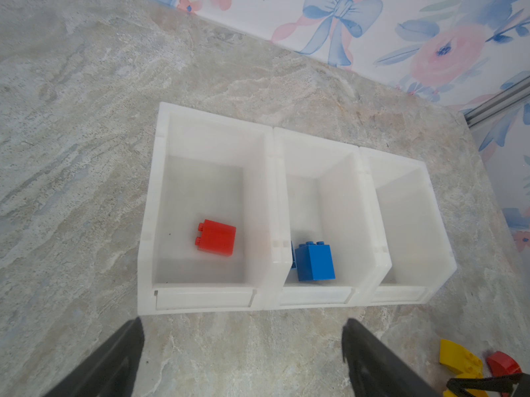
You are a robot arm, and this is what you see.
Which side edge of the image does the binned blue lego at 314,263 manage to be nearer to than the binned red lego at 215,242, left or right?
right
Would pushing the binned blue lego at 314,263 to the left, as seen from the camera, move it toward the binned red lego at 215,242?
yes
